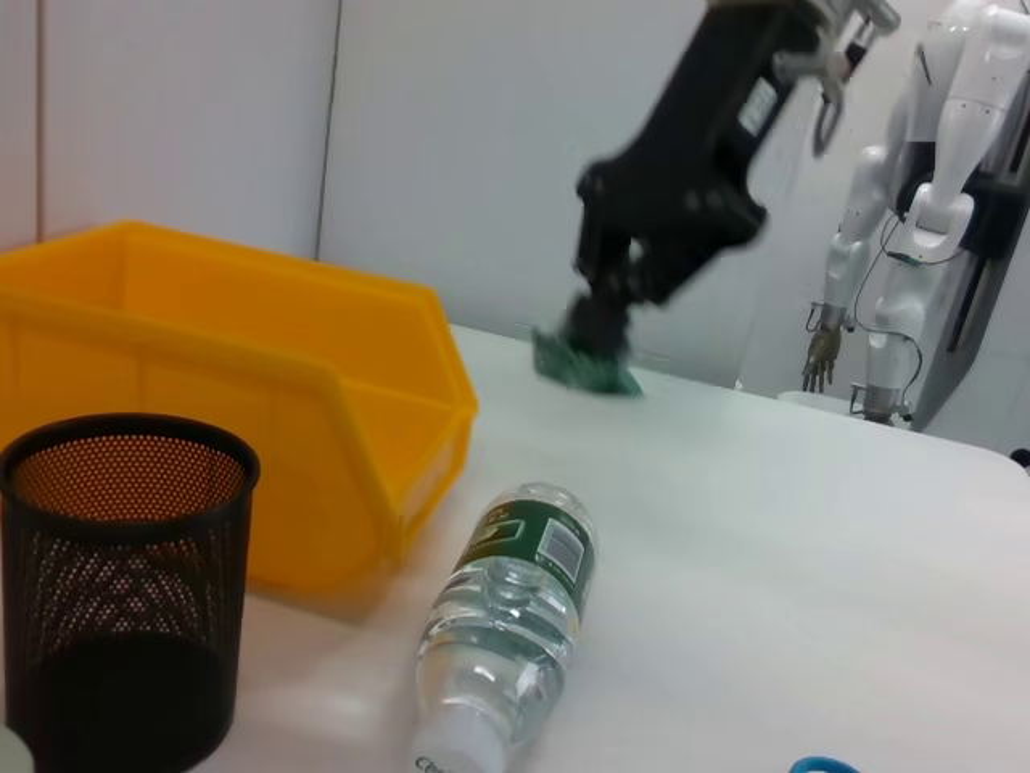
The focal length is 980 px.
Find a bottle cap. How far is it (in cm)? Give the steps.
Position in the image: (456, 739)
Edge pixels: (416, 739), (502, 739)
Size in pixels = 502 − 416 = 86 px
Actual size ≈ 2.9 cm
Distance from the camera = focal length × actual size / size in pixels = 980 × 2.9 / 86 = 33.0 cm
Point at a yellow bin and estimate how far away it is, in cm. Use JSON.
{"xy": [195, 313], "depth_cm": 54.4}
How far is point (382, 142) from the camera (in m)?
0.86
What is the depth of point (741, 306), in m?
0.83
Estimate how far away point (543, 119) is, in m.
0.82
